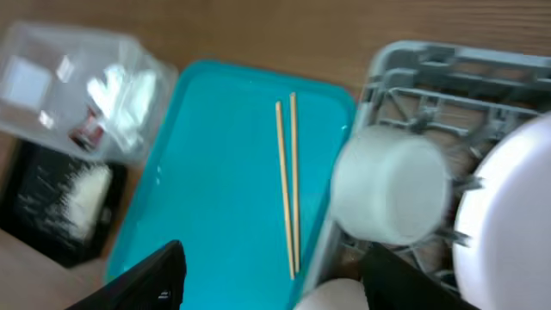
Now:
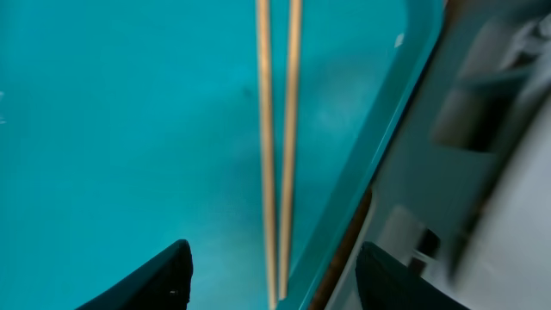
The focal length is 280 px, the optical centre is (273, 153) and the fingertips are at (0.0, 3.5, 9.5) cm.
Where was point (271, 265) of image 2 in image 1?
[290, 251]
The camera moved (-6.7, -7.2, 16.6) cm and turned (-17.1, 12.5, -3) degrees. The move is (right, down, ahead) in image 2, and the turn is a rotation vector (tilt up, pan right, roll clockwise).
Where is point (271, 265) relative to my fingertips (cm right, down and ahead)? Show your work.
Match in image 1: (290, 251)
Lens distortion: small
With the camera's turn undone = (290, 251) rotated by (17.1, -12.5, 3) degrees = (226, 163)
Disparity in y = 163 - 265 = -102 px
Pixels from centre = 163 - 153 = 10 px
Depth = (focal length * move down - pixels from centre * move ahead) / disparity = (280 * (-7.2) - 10 * 16.6) / (-102) = (-2016 - 166) / (-102) = -2182 / (-102) = 21.4 cm
Right of the camera = (x - centre x) * depth / focal length = (271 - 273) * 21.4 / 280 = -0.2 cm
Down from the camera = (y - centre y) * depth / focal length = (265 - 153) * 21.4 / 280 = 8.6 cm
Offset = (right, down, depth) - fingertips = (-0.2, 8.6, 21.4) - (0.0, 3.5, 9.5) = (-0.2, 5.1, 11.9) cm
Would the fingertips close on that exact spot? no
